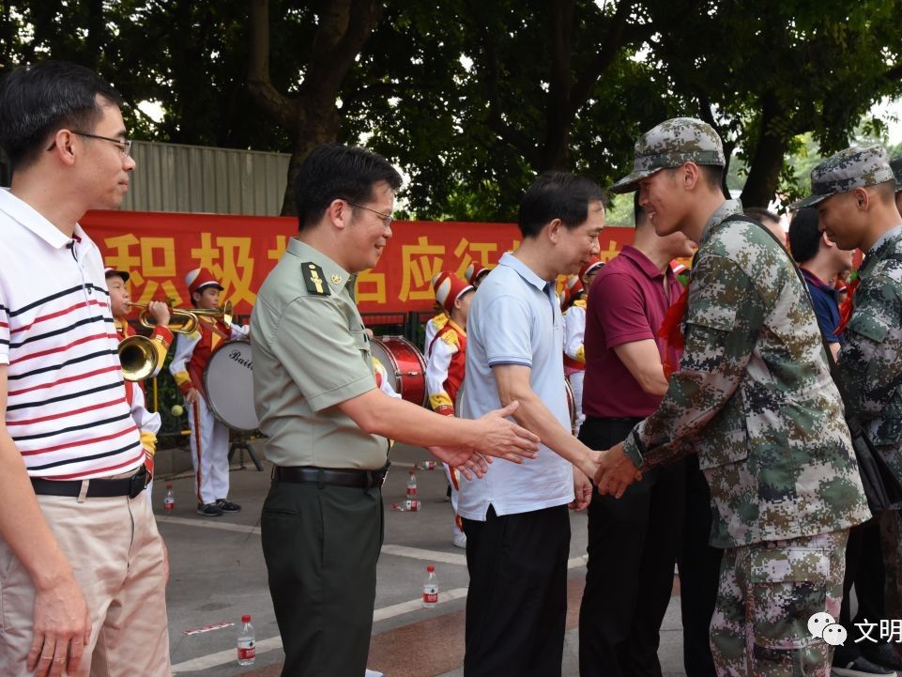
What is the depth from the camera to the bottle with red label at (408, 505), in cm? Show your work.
Opposite edges: (392, 506), (420, 506)
Physical span parallel to the image plane ≈ 22.1 cm
Span in the image = 420 - 392 = 28 px
Focal length ≈ 1090 px
Distance from the camera = focal length × physical span / span in the image = 1090 × 22.1 / 28 = 860.3 cm
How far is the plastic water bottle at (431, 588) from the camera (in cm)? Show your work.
Opposite edges: (430, 564), (430, 607)
Physical span parallel to the image plane ≈ 22.6 cm
Span in the image = 607 - 564 = 43 px
Distance from the camera = focal length × physical span / span in the image = 1090 × 22.6 / 43 = 572.9 cm
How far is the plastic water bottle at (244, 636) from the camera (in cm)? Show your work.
Opposite edges: (246, 614), (246, 665)
Physical span parallel to the image plane ≈ 22.3 cm
Span in the image = 665 - 614 = 51 px
Distance from the camera = focal length × physical span / span in the image = 1090 × 22.3 / 51 = 476.6 cm
